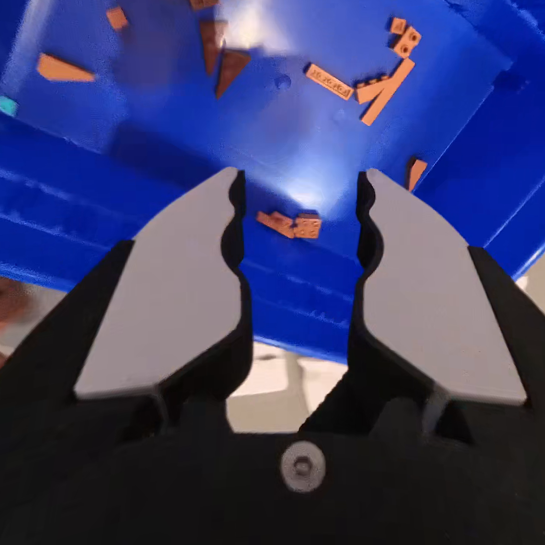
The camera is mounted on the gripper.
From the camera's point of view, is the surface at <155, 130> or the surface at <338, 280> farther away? The surface at <338, 280>.
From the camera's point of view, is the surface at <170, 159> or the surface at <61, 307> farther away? The surface at <170, 159>.
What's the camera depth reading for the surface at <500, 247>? 21.7 centimeters.
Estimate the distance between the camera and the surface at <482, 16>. 19.1 centimeters.
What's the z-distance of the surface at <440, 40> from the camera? 21.2 centimeters.
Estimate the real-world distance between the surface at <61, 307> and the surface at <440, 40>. 24.9 centimeters.
